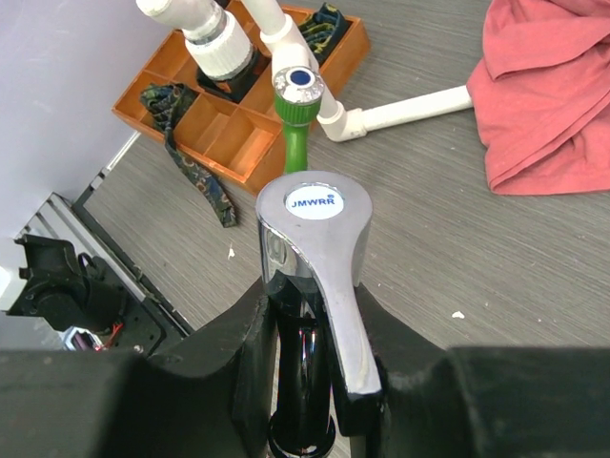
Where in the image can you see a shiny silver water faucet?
[315, 215]

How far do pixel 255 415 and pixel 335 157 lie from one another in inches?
17.53

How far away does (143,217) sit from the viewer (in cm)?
62.2

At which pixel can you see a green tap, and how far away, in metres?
(296,106), 0.311 metres

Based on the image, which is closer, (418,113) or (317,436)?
(317,436)

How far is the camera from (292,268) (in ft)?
0.323

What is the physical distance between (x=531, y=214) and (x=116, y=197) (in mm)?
591

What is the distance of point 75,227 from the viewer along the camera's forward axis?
0.679 metres

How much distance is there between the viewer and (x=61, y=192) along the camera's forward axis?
75.3 centimetres

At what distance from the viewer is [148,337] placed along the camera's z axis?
513 millimetres

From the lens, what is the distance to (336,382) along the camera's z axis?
79 millimetres

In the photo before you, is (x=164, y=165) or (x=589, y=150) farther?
(x=164, y=165)

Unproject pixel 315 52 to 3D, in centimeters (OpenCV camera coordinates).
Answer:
(1.3, -22.0, 51.3)

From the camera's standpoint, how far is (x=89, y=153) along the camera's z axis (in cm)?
75.3

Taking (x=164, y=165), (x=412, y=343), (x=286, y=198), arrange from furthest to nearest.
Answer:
(x=164, y=165) → (x=286, y=198) → (x=412, y=343)

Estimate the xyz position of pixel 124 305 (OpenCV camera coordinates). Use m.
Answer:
(-0.238, 0.101, 0.547)

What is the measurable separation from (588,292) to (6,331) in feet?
2.543

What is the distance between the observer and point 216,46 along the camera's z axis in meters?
0.263

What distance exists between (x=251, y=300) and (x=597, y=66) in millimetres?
433
